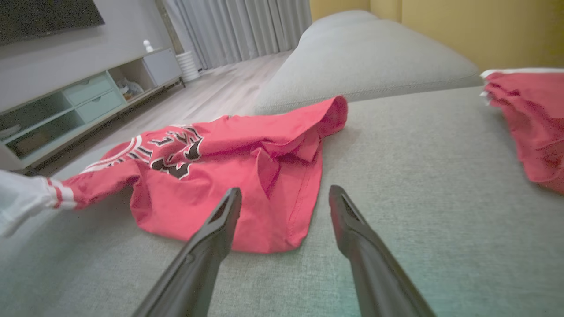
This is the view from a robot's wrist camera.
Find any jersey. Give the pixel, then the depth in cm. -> (229,175), 22 cm
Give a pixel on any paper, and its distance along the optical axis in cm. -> not visible
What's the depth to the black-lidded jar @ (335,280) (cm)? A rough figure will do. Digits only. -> not in view
